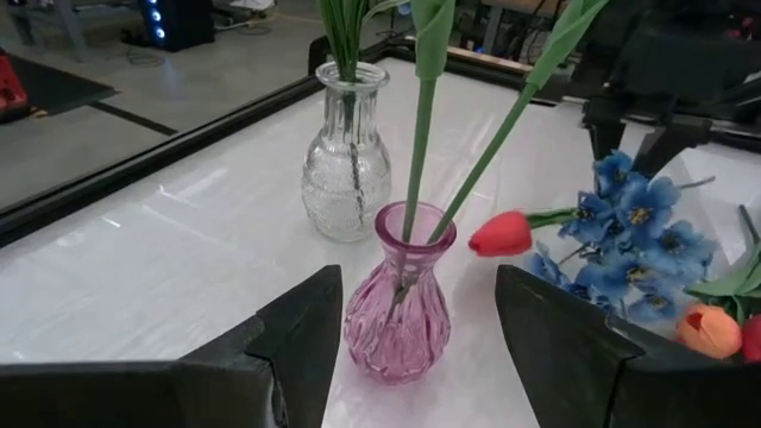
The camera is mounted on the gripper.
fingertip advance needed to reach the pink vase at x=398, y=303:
2.7 inches
